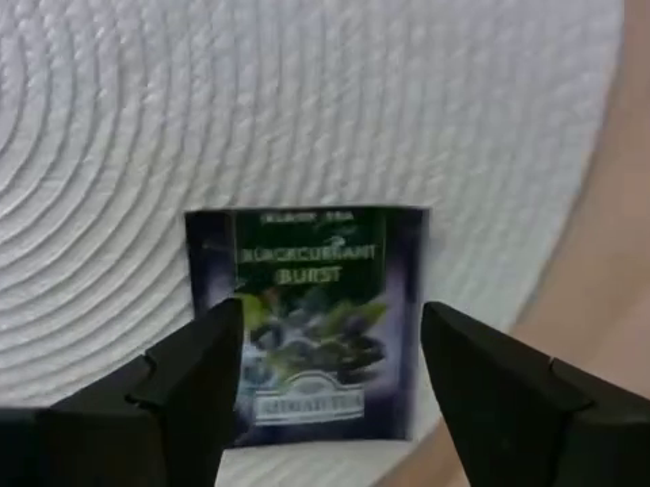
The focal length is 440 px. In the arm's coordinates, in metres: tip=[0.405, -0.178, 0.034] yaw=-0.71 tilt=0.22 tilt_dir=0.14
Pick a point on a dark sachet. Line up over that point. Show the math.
Dark sachet: at (306, 325)
Going straight down, the gripper lands at: (329, 303)
Gap right in the picture: about -0.006 m
Gap up in the picture: about -0.007 m
Picture right, in the arm's axes = (cos(yaw), sin(yaw)) = (cos(-0.71), sin(-0.71)) = (0.758, -0.652)
Picture up, in the arm's axes = (-sin(yaw), cos(yaw)) = (0.652, 0.758)
Move = gap right * picture right + gap up * picture up = -0.006 * (0.758, -0.652) + (-0.007) * (0.652, 0.758) = (-0.009, -0.001) m
Goal = tip + move = (0.405, -0.178) + (-0.009, -0.001) = (0.396, -0.179) m
Length of the move = sqrt((-0.009)^2 + (-0.001)^2) = 0.009 m
Lined up already (within 0.02 m)? 0.009 < 0.02, so yes
